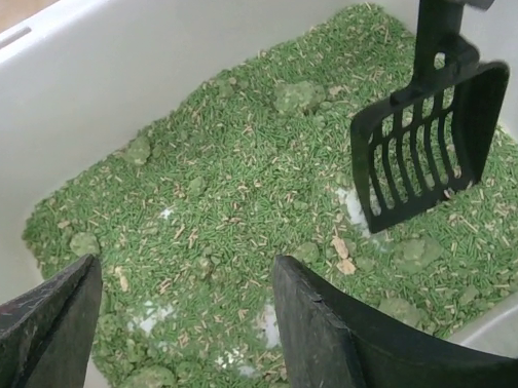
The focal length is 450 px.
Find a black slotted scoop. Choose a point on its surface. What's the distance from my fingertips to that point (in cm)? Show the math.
Where the fingertips would meet: at (188, 263), depth ≈ 14.9 cm
Black slotted scoop: at (422, 132), depth ≈ 29.4 cm
Forward = object depth − fingertip depth = 29.4 − 14.9 = 14.5 cm
Right of the fingertips ≈ 15.2 cm
Down from the fingertips ≈ -6.7 cm
Straight-line distance = √(forward² + right² + down²) = √(14.5² + 15.2² + (-6.7)²) = 22.0 cm
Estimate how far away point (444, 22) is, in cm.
23.0
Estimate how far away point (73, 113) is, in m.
0.33
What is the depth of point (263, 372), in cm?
31.3
